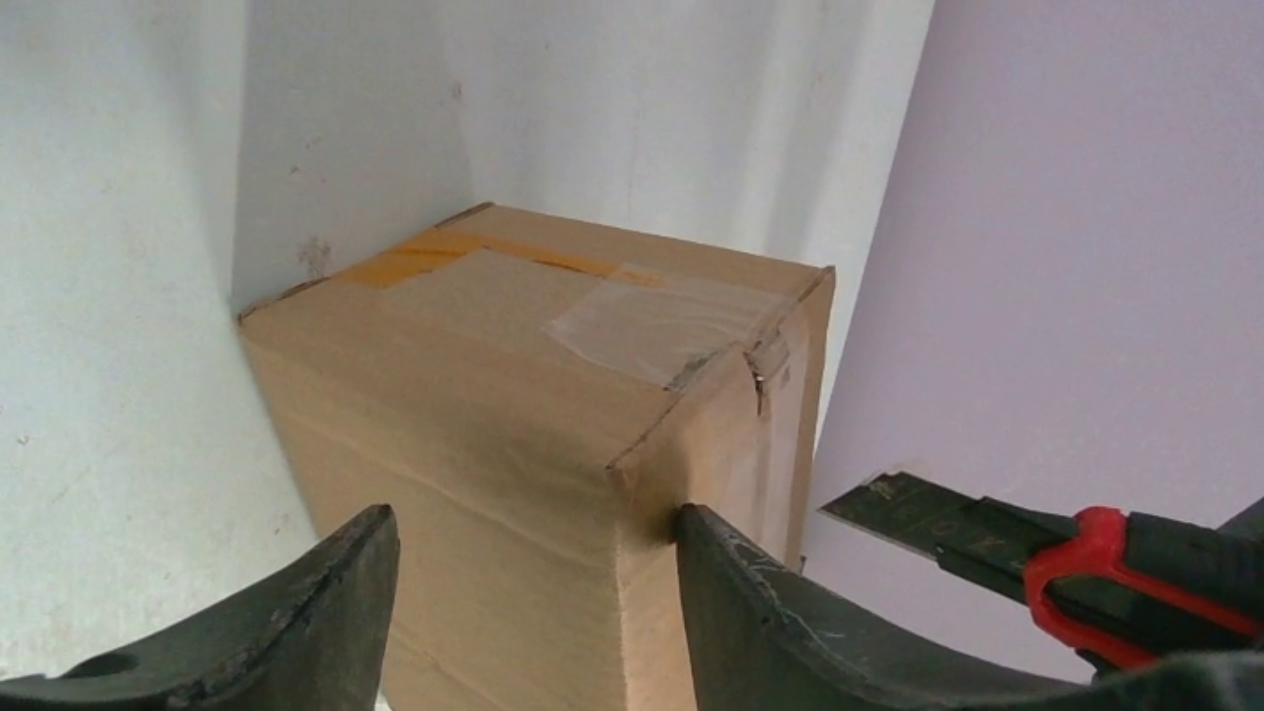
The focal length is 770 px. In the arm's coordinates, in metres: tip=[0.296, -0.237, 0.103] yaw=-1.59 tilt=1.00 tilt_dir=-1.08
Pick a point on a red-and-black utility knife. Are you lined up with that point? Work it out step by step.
Red-and-black utility knife: pixel (1142, 585)
Where the gripper would land if lowered straight down: (535, 519)
Error right in the picture ≈ 0.038 m
Error up in the picture ≈ 0.004 m
Picture right, in the arm's axes = (cos(yaw), sin(yaw)) = (cos(-1.59), sin(-1.59)) = (-0.019, -1.000)
Picture up, in the arm's axes = (-sin(yaw), cos(yaw)) = (1.000, -0.019)
Move = error right · picture right + error up · picture up = 0.038 · (-0.019, -1.000) + 0.004 · (1.000, -0.019) = (0.003, -0.038) m
Target = tip + move = (0.296, -0.237) + (0.003, -0.038) = (0.299, -0.275) m
Length of the move = √(0.003² + (-0.038)²) = 0.038 m
Lined up (within 0.02 m)? 0.038 ≥ 0.02, so no
